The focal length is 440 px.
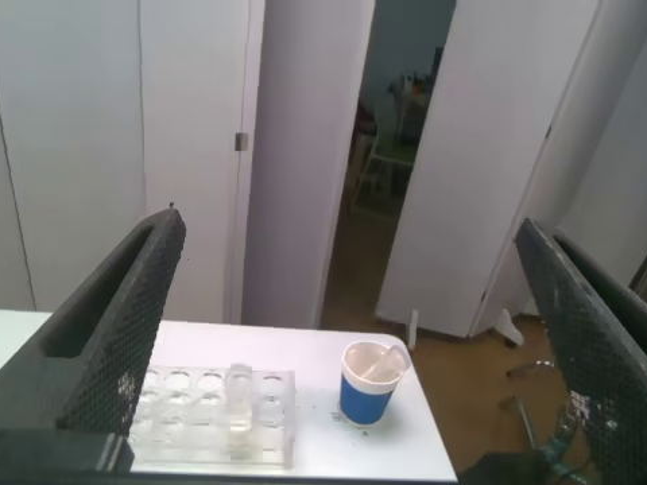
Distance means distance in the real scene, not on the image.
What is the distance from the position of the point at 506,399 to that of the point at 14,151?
71.28 inches

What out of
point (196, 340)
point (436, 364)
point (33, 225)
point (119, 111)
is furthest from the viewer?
point (436, 364)

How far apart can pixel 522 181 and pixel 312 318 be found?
84.0cm

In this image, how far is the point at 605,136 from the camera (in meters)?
1.667

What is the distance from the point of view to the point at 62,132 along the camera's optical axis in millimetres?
1234

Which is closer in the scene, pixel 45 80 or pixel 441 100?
pixel 45 80

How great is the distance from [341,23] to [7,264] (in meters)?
1.266

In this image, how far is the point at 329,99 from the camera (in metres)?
1.126

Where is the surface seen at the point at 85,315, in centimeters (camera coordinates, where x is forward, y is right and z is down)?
(8.3, -4.6, 1.4)

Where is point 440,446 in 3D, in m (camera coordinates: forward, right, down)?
(0.551, 0.147, 0.258)

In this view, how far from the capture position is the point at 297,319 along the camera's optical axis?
1.456 m

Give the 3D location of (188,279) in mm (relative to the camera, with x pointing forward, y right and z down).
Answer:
(1304, -406, 111)

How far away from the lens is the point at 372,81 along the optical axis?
3261 millimetres

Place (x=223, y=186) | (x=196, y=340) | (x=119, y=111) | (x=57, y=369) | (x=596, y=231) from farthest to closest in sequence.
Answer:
(x=596, y=231)
(x=119, y=111)
(x=223, y=186)
(x=196, y=340)
(x=57, y=369)

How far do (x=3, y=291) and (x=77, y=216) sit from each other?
377mm

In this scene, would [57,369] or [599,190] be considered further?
[599,190]

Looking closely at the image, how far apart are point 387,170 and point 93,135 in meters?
1.780

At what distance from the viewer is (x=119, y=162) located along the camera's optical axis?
127.4cm

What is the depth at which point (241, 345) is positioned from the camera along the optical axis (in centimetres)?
66.0

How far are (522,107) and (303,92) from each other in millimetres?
710

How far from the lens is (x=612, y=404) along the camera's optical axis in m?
0.080

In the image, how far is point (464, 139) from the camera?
146.1 cm

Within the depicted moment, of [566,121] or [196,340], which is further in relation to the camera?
[566,121]
